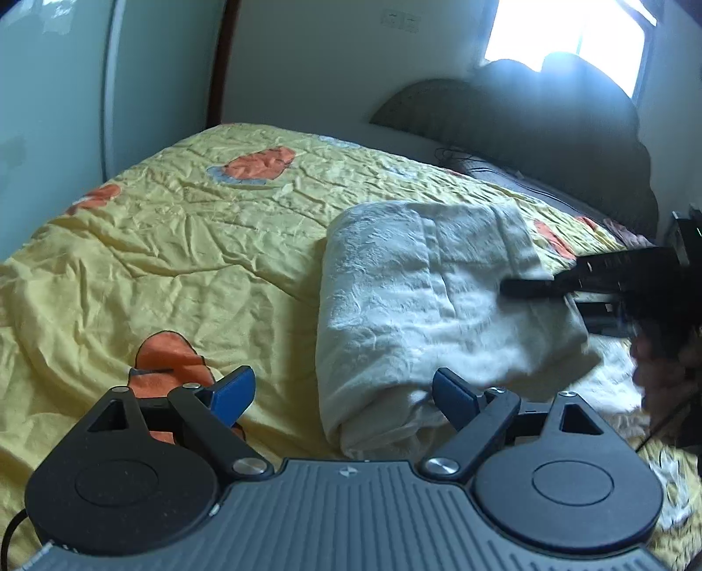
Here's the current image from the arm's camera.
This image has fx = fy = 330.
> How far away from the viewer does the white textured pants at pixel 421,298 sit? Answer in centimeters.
20.0 cm
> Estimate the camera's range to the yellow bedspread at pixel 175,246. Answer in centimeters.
27.2 cm
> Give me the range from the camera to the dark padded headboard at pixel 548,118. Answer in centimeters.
121.0 cm
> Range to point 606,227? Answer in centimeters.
118.3 cm
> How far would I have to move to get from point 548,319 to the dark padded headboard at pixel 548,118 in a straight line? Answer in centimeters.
158.7 cm
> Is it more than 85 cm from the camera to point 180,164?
No
